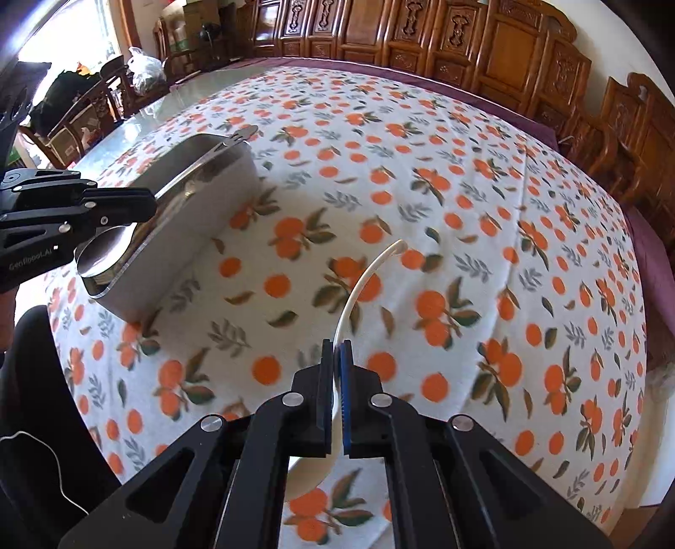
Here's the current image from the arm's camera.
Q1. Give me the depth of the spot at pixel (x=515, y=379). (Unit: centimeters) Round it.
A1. The camera is 16 cm from the spot at pixel (x=515, y=379).

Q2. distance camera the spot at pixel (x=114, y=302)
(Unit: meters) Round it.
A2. Roughly 0.15 m.

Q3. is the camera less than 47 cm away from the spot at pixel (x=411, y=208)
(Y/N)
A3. Y

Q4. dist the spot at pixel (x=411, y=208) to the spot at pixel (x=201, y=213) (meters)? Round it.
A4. About 0.20 m.

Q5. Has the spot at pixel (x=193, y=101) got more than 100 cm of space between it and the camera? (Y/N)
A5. N

